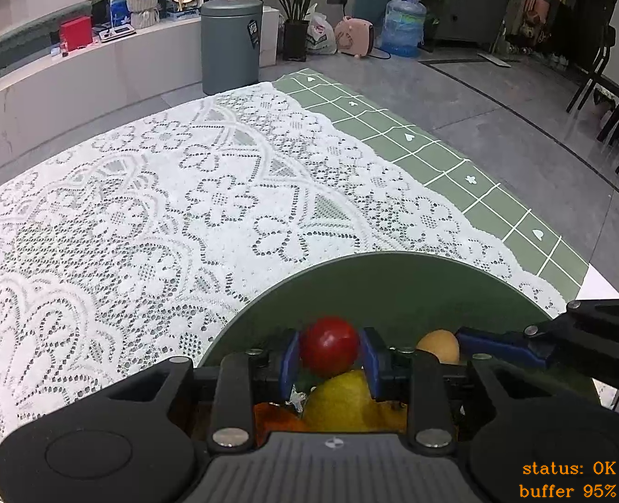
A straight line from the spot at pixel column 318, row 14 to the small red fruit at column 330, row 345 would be 78.4 inches long.
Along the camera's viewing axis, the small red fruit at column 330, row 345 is 5.8 inches out.
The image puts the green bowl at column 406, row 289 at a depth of 7.0 inches.
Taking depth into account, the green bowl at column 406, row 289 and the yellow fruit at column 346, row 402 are 2.8 inches apart.
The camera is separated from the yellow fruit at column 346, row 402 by 5.4 inches.
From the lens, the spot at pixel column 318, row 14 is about 63.1 inches away.
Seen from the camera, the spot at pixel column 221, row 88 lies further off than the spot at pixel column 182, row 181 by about 38.5 inches.
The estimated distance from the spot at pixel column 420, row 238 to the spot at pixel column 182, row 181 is 9.0 inches.
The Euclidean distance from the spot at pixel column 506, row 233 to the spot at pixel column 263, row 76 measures 58.2 inches.
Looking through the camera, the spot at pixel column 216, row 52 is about 46.0 inches away.
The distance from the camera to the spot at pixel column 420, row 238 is 11.5 inches.
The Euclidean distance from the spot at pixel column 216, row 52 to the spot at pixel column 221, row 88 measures 6.4 inches.
